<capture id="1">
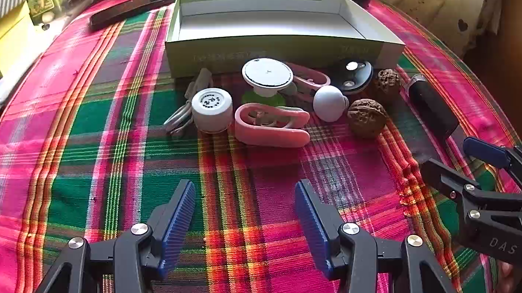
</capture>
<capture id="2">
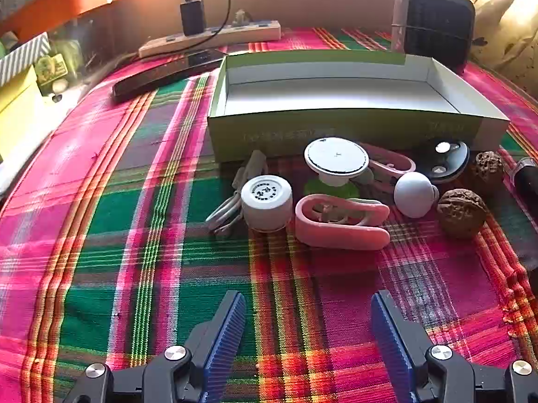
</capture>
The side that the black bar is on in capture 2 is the left.
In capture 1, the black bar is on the left.
